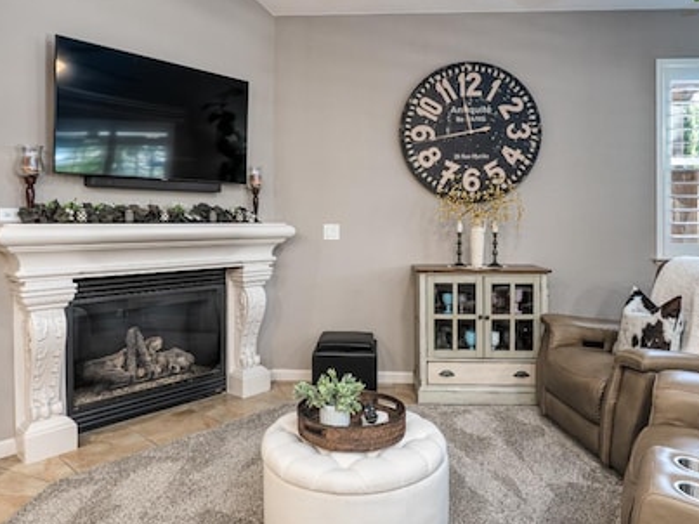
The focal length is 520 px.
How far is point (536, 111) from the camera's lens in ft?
12.5

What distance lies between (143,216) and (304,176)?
1.34m

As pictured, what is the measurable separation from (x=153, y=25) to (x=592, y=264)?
11.4ft

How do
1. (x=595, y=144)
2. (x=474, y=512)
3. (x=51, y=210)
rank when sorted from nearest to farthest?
(x=474, y=512), (x=51, y=210), (x=595, y=144)

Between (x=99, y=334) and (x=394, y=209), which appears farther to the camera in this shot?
(x=394, y=209)

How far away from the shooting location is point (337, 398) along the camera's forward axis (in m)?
2.04

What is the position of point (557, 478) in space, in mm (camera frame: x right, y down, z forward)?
(985, 1010, 2544)

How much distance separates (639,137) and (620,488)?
2.52 metres

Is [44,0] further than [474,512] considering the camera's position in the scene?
Yes

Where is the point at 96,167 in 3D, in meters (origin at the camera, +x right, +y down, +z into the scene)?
(-1.43, -0.54, 2.89)

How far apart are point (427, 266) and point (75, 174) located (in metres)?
2.33

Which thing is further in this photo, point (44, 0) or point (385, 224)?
point (385, 224)

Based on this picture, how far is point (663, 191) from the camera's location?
12.5 feet

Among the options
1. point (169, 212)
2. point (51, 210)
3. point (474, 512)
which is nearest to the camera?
point (474, 512)

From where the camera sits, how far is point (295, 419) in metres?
2.18

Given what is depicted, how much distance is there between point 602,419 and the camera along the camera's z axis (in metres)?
2.66

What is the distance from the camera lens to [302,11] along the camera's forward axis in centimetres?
383

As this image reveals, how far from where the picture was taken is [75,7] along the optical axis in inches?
111

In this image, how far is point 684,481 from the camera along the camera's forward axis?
59.1 inches

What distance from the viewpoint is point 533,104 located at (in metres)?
3.79

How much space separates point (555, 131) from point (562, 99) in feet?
0.79

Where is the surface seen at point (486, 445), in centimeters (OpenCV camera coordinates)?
(74, 98, 290)

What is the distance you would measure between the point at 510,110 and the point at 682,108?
1.25 meters
